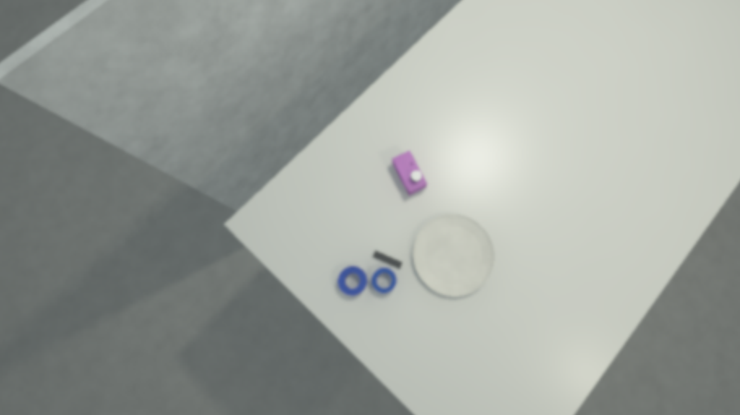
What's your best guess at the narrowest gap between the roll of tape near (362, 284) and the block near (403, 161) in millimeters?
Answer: ~195 mm
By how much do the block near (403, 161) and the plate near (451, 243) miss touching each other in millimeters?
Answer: ~74 mm
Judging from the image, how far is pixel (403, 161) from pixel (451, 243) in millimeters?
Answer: ~216 mm
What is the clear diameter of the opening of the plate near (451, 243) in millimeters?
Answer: ~178 mm
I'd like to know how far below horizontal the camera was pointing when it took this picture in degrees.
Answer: ~78°
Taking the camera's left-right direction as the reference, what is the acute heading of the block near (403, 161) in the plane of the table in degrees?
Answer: ~65°
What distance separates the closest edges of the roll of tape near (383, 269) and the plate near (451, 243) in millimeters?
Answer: ~45 mm
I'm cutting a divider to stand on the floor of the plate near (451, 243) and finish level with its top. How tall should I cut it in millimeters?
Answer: ~10 mm
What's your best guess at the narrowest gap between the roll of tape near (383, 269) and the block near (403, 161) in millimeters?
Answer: ~170 mm
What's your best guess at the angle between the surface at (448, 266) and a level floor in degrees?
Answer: ~0°
